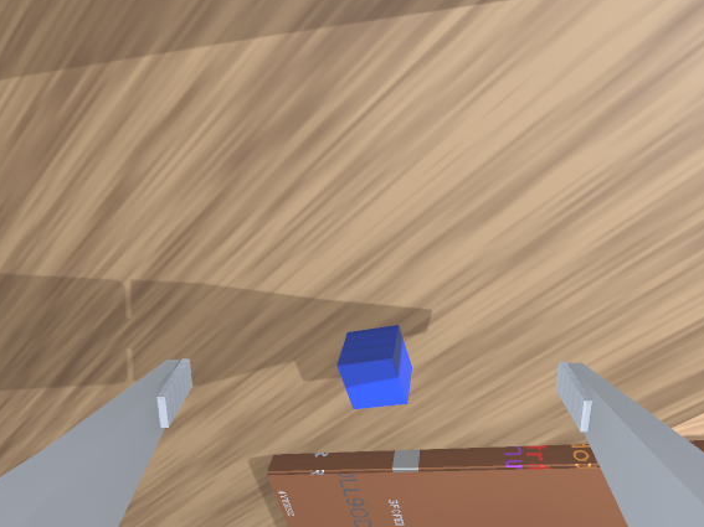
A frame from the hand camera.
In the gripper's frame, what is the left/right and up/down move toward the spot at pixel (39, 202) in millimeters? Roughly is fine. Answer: That's 119 mm to the left and 33 mm up.
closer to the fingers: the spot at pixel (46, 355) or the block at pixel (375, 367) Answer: The block at pixel (375, 367) is the closer one.
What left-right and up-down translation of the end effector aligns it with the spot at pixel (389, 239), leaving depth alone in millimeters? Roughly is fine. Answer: 5 mm to the right and 25 mm up, then it's aligned.
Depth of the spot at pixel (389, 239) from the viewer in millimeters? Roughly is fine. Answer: Looks like 171 mm.
